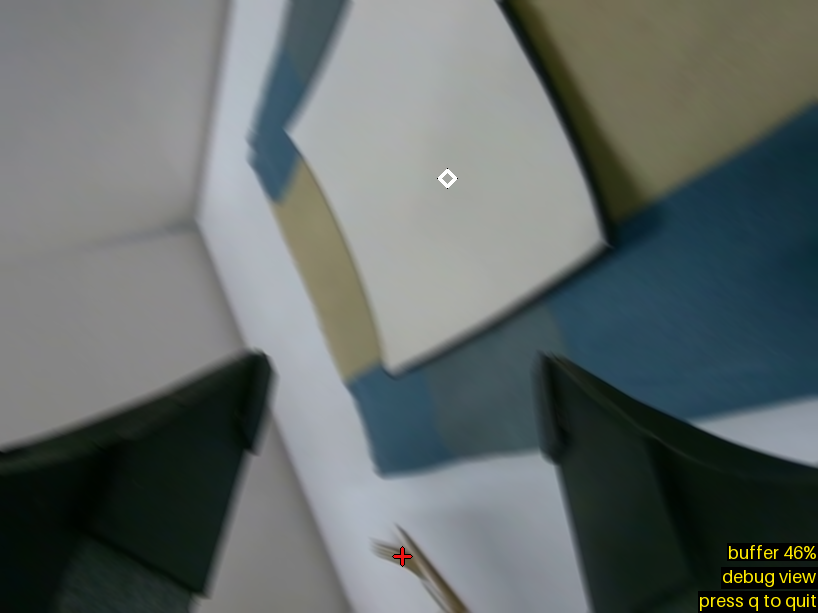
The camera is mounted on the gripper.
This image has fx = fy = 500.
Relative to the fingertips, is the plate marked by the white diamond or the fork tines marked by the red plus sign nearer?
It would be the plate.
